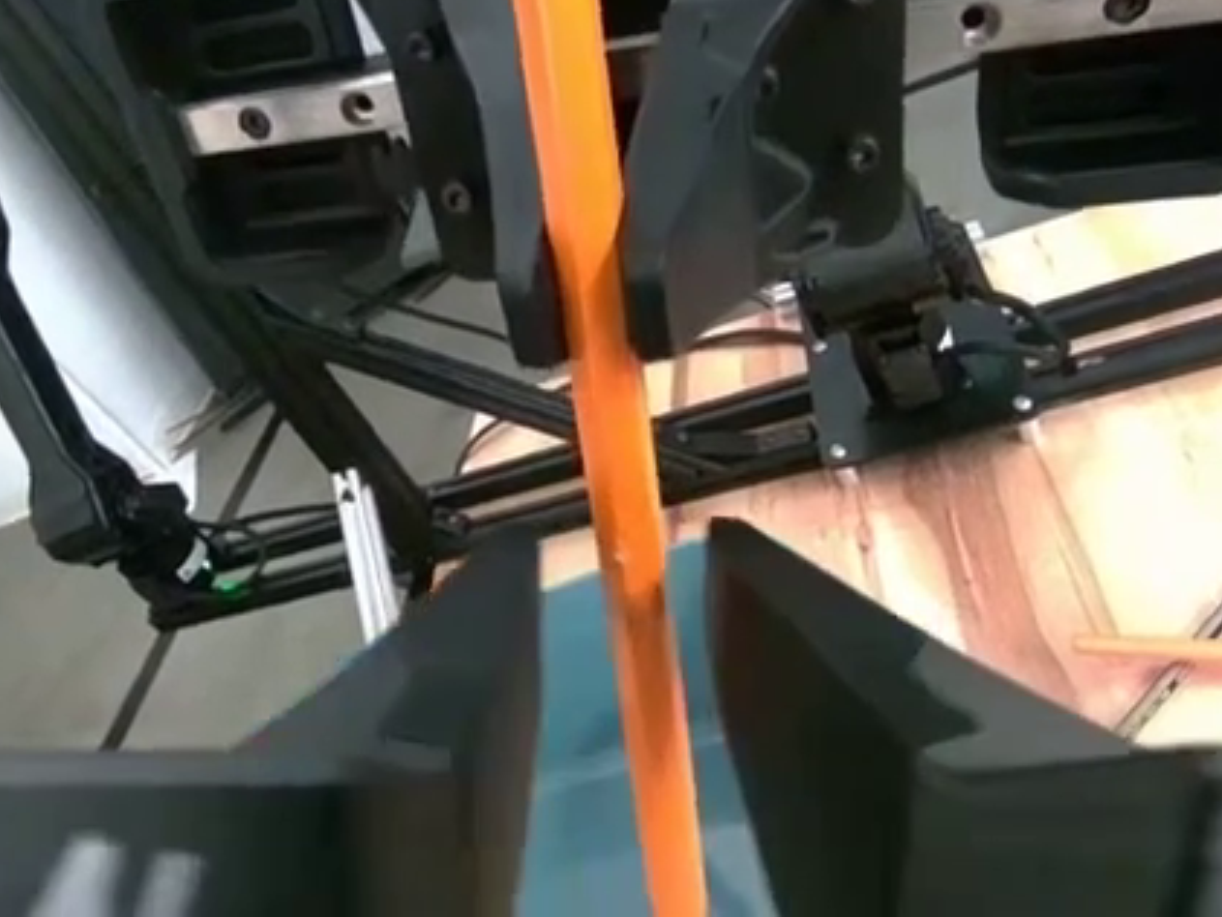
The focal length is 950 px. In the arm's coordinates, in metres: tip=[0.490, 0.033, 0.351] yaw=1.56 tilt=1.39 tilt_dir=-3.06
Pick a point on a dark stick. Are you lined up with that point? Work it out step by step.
Dark stick: pixel (1168, 683)
Going straight down, the gripper lands at: (632, 555)
Gap right in the picture ≈ 0.125 m
Gap up in the picture ≈ 0.198 m, after correcting for the viewing angle (in raw pixels, the point is below the landing spot)
Picture right, in the arm's axes = (cos(yaw), sin(yaw)) = (cos(1.56), sin(1.56)) = (0.011, 1.000)
Picture up, in the arm's axes = (-sin(yaw), cos(yaw)) = (-1.000, 0.011)
Move = gap right × picture right + gap up × picture up = 0.125 × (0.011, 1.000) + 0.198 × (-1.000, 0.011) = (-0.197, 0.127) m
Goal = tip + move = (0.490, 0.033) + (-0.197, 0.127) = (0.293, 0.160) m
Distance to move = √((-0.197)² + 0.127²) = 0.234 m
Lined up (within 0.02 m)? 0.234 ≥ 0.02, so no
